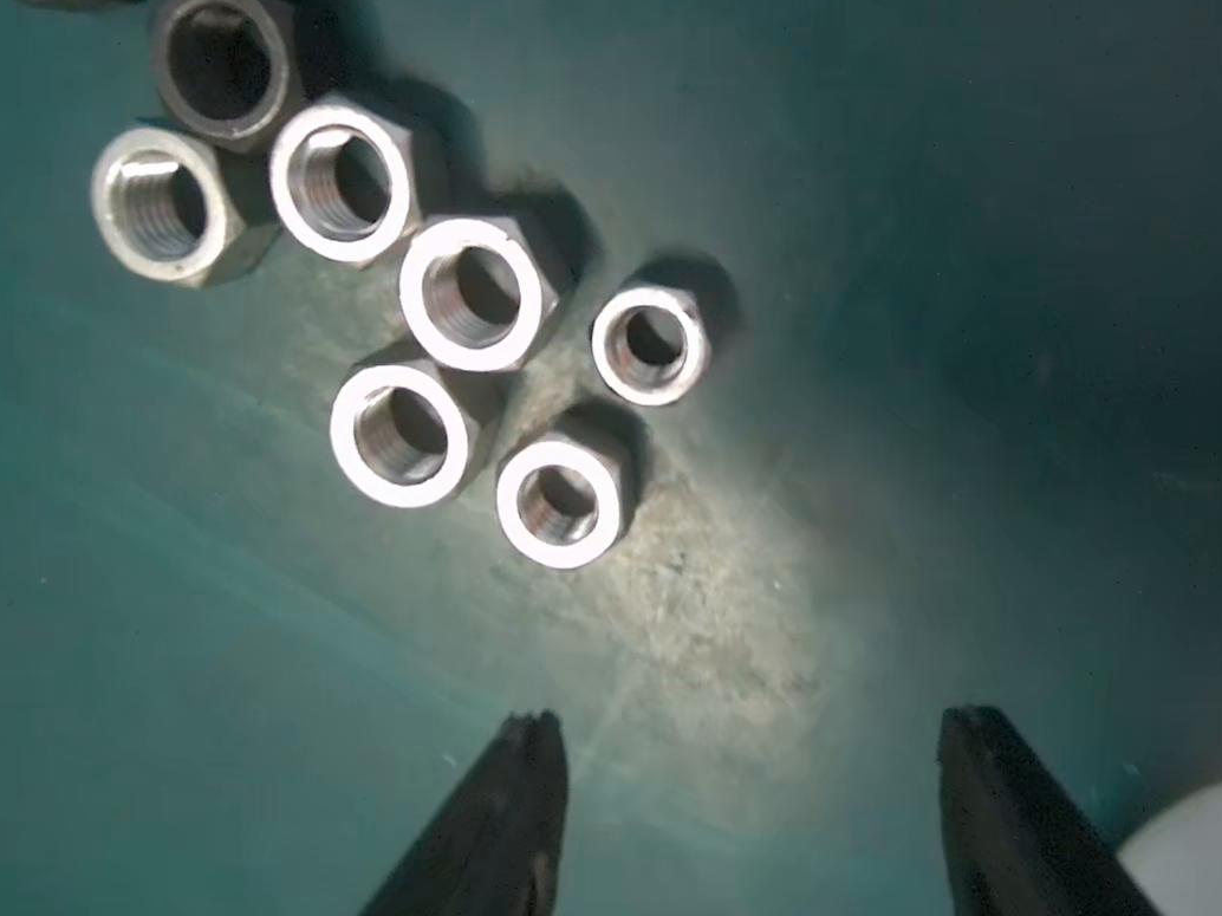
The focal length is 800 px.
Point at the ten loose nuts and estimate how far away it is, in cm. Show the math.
Position in the image: (411, 288)
Edge pixels: (400, 294), (557, 294)
Size in pixels = 557 - 400 = 157 px
True size ≈ 2.5 cm
Distance = focal length × true size / size in pixels = 800 × 2.5 / 157 = 12.7 cm
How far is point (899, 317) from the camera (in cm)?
13.1
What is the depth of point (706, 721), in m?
0.148
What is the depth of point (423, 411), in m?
0.140
